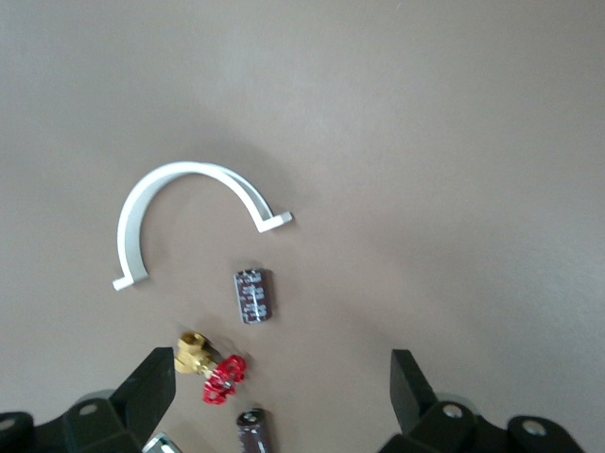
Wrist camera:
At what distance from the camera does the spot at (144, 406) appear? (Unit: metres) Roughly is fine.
0.12 metres

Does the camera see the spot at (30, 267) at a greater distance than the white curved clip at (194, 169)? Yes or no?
yes

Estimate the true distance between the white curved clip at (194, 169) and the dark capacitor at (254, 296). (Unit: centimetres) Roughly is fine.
13 centimetres

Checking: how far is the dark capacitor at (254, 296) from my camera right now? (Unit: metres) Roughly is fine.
0.34 metres

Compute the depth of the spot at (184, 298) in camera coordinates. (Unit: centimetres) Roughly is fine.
38 centimetres

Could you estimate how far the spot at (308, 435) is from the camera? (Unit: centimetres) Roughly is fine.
37 centimetres

